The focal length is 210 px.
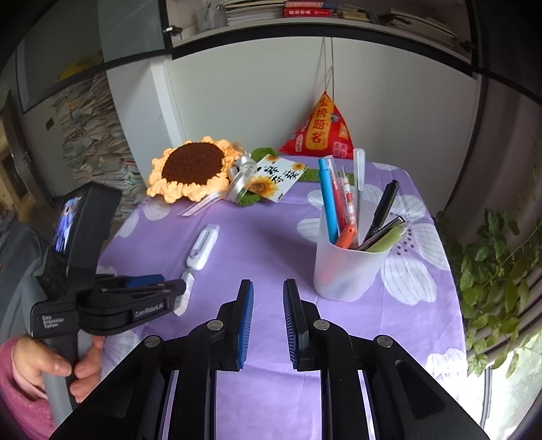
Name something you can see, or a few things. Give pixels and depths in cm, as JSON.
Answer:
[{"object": "frosted pen cup", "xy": [346, 267], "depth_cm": 17.0}]

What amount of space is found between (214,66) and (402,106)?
1.906ft

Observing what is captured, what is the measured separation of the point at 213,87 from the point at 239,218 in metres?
0.493

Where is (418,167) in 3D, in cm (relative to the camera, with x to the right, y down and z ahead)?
(52.8, -22.7, 57.6)

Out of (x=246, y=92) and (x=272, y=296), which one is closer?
(x=272, y=296)

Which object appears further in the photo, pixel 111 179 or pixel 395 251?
pixel 111 179

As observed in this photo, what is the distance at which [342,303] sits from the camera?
0.707ft

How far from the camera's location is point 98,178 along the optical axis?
958mm

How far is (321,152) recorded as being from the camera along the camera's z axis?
476 millimetres

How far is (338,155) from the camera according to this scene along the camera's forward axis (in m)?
0.456

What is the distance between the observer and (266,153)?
17.08 inches

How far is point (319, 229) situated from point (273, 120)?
0.531 metres

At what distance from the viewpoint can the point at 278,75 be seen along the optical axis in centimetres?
47.6

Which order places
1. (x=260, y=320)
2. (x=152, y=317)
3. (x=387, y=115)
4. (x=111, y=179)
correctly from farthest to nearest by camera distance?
(x=111, y=179)
(x=387, y=115)
(x=260, y=320)
(x=152, y=317)

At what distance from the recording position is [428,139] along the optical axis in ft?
1.616

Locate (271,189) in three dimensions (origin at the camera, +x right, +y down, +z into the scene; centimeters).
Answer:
(0.4, -6.7, 33.4)

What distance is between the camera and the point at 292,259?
0.266 meters

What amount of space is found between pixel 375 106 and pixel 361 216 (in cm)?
50.9
